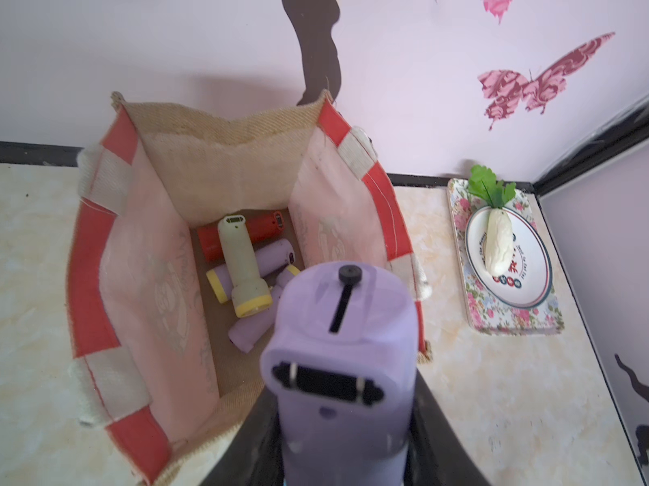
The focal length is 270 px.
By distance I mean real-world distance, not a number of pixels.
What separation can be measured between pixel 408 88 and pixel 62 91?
46.6 centimetres

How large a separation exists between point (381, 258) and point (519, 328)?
1.357 feet

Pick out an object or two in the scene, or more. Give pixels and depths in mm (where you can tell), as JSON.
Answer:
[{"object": "bag", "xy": [220, 167], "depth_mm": 274}, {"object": "lilac flashlight", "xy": [342, 357]}]

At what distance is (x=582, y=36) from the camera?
355 mm

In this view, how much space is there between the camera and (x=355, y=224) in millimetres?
311

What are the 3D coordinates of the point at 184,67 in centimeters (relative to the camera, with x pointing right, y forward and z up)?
(-17.5, 34.3, 20.7)

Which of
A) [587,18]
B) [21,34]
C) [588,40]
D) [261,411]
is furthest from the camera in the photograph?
[588,40]

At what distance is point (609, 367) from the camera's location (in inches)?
22.12

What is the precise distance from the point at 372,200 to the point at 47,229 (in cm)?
42.7

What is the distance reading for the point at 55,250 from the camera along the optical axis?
37.1 centimetres

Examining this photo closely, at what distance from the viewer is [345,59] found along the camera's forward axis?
0.355 m

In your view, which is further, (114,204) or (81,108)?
(81,108)

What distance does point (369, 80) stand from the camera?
38.8 cm

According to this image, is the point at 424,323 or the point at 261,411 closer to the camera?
the point at 261,411

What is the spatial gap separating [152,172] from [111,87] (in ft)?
0.620

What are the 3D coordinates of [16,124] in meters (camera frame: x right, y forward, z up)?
(-0.419, 0.388, 0.152)

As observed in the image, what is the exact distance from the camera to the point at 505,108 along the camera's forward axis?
0.469 metres

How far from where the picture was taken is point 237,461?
0.207ft
